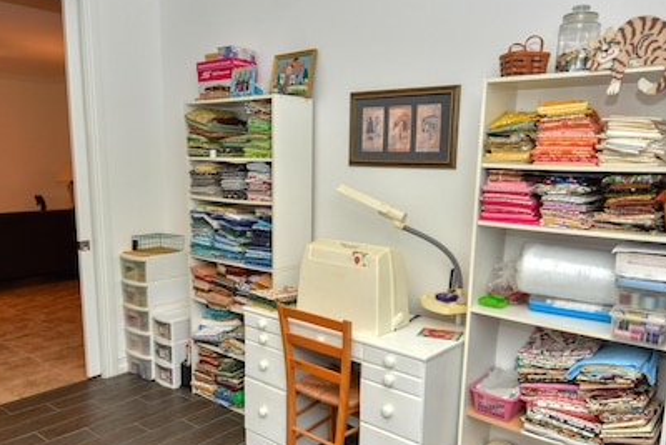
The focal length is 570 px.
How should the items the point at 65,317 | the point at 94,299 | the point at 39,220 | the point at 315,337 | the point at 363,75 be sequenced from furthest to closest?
the point at 39,220, the point at 65,317, the point at 94,299, the point at 363,75, the point at 315,337

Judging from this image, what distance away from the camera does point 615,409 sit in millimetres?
1915

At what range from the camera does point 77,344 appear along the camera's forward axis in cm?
430

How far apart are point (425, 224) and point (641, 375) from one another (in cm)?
109

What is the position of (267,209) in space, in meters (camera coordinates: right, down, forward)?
(-0.35, -0.07, 3.06)

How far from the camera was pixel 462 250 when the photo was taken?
253 cm

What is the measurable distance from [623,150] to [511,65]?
1.63 feet

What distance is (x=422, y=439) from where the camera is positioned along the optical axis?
82.8 inches

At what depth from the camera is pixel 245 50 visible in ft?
10.5

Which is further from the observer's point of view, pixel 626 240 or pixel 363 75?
pixel 363 75

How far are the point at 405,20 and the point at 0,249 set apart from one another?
5.03m

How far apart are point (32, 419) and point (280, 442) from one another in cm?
146

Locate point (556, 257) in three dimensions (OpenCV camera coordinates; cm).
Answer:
(82, 13, 209)

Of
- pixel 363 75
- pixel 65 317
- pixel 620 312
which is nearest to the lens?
pixel 620 312

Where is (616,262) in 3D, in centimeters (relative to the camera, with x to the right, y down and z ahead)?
(93, 13, 188)

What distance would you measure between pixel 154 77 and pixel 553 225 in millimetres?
2844

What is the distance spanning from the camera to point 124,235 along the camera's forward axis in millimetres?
3726

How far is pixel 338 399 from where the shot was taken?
235 centimetres

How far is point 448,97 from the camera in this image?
251 cm

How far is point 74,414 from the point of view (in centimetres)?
311

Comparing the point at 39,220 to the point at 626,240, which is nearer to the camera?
the point at 626,240

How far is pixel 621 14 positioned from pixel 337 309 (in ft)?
5.05
